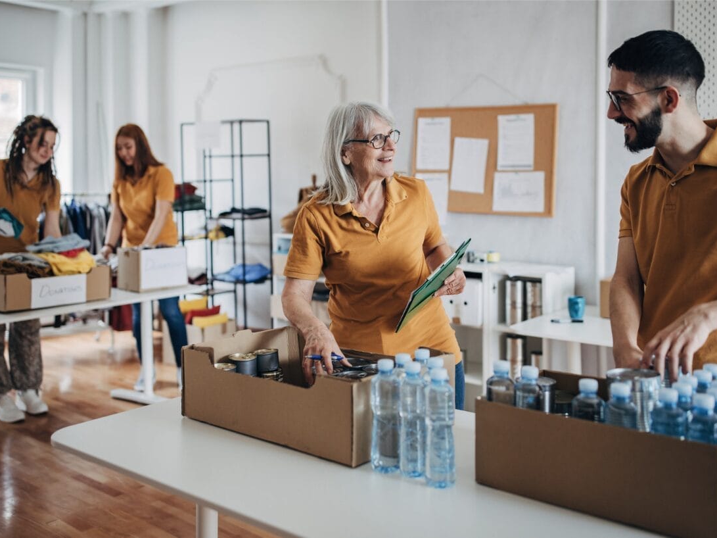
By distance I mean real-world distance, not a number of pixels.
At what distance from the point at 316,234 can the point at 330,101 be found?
12.8 ft

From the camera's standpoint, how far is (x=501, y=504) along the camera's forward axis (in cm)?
137

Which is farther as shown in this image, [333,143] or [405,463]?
[333,143]

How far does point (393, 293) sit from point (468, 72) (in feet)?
9.28

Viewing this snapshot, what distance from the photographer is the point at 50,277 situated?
12.0ft

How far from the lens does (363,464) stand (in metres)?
1.58

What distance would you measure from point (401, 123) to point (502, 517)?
3.95 m

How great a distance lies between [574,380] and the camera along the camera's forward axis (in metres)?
1.53

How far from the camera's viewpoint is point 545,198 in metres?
4.45

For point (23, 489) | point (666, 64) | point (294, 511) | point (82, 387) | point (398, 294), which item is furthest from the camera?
point (82, 387)

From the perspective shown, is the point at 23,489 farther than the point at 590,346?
No

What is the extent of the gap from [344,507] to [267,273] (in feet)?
15.1

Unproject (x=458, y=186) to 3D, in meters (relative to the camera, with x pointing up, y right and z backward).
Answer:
(0.52, 0.63, -4.78)

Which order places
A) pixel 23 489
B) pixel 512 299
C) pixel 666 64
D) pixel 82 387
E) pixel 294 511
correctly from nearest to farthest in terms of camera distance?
pixel 294 511, pixel 666 64, pixel 23 489, pixel 512 299, pixel 82 387

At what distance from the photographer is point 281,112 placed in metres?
6.21

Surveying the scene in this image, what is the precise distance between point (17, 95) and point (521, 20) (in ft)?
15.2

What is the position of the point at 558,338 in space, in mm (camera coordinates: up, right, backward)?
(-331, 954, -3636)

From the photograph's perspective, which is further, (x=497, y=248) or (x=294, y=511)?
(x=497, y=248)

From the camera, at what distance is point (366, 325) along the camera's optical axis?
221 centimetres

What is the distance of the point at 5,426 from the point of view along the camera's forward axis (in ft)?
13.9

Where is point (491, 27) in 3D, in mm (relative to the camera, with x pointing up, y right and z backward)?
(1442, 793, -4554)

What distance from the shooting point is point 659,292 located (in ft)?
6.06

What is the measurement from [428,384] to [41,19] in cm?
655
